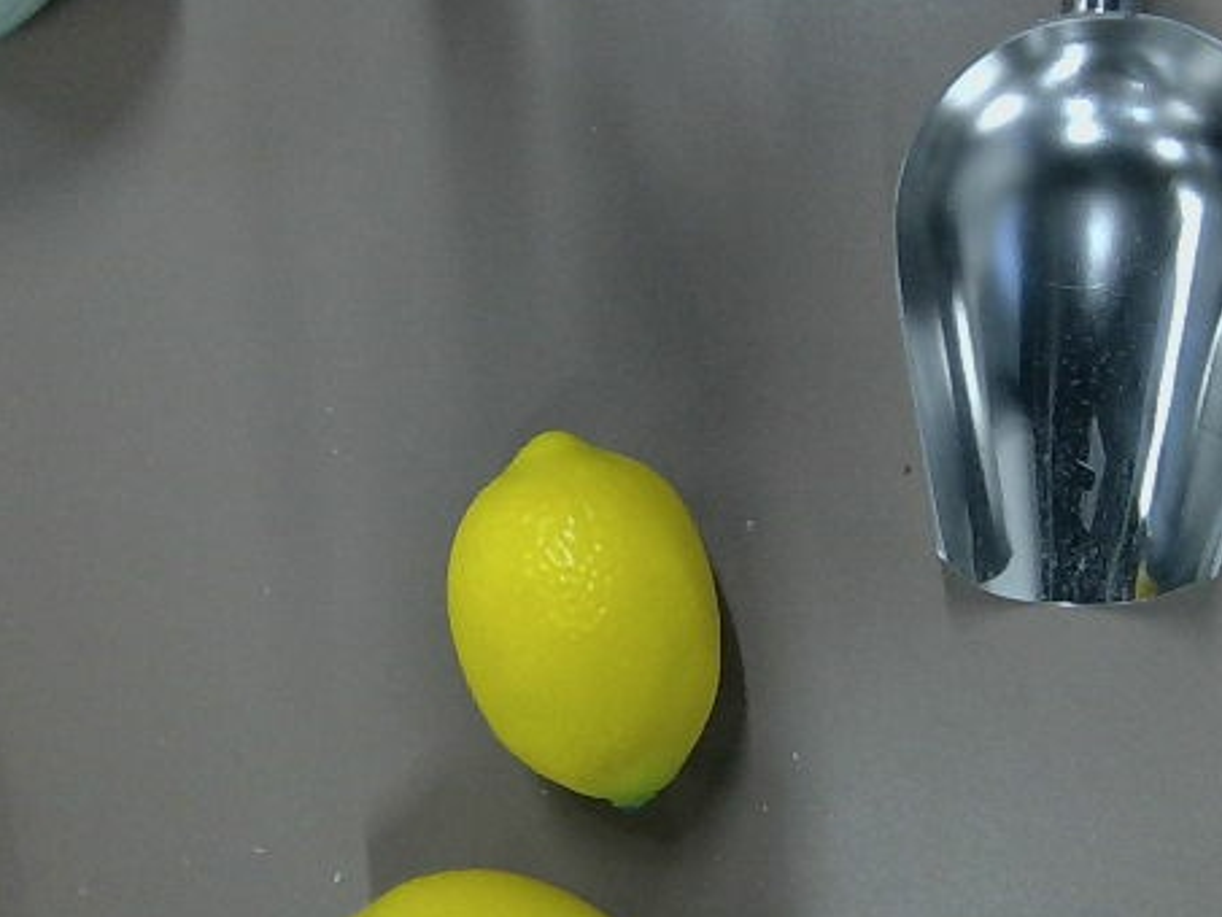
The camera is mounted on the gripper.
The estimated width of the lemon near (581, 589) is 7.2 cm.
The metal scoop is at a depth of 29.7 cm.
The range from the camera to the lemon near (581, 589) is 28.6 cm.
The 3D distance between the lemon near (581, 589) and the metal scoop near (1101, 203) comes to 15.3 cm.
